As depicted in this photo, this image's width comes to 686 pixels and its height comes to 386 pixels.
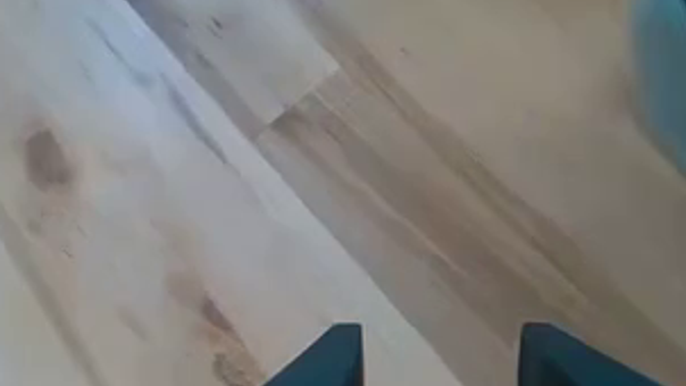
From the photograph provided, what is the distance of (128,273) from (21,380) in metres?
0.051

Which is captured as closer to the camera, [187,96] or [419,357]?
[419,357]

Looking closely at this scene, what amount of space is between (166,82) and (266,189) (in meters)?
0.070

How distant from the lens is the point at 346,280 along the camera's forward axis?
0.238m

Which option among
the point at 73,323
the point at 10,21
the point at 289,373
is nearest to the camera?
the point at 289,373

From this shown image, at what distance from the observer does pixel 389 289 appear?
0.760 ft

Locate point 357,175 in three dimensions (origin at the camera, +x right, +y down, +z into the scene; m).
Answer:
(0.005, -0.006, 0.254)

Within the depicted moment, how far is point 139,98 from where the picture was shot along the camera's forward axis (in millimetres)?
298

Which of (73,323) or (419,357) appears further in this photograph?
(73,323)

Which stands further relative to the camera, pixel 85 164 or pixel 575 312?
pixel 85 164

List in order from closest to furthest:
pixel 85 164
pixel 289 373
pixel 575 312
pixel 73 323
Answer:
pixel 289 373
pixel 575 312
pixel 73 323
pixel 85 164

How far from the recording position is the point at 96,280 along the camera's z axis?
0.266m

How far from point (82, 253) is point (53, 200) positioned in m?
0.029

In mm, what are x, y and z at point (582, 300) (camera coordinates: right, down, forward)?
(71, 32, 213)

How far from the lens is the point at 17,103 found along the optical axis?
0.317 metres

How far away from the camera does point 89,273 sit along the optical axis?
10.53 inches

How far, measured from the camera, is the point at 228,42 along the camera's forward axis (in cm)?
29.8

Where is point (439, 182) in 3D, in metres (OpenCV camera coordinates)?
(0.032, -0.003, 0.244)

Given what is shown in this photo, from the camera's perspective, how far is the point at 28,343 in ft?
0.859

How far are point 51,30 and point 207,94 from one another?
92 mm

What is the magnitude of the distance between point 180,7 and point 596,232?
0.193m

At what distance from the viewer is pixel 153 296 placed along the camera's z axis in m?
0.256

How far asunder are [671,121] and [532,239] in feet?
0.178
